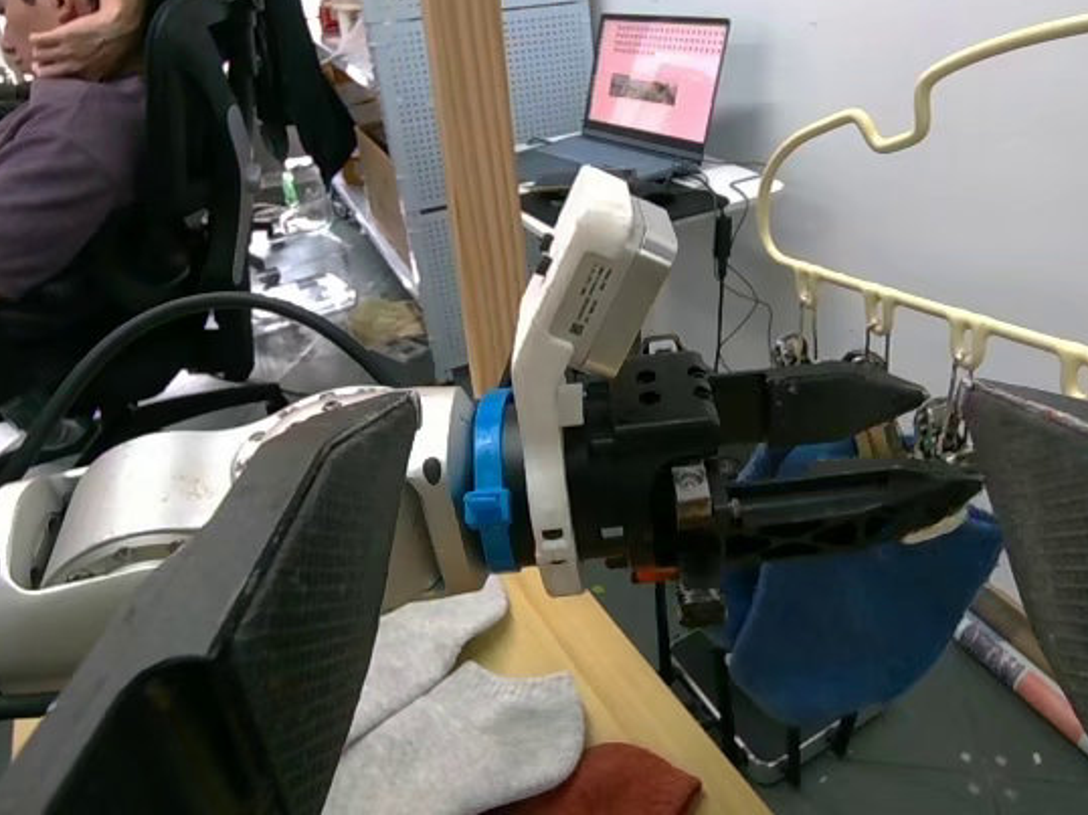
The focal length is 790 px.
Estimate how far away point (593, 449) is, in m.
0.210
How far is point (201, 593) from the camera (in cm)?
6.3
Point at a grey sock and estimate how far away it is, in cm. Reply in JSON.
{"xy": [486, 743], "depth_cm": 36.7}
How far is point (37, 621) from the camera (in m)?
0.188
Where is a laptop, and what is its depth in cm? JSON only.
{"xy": [656, 71], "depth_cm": 148.4}
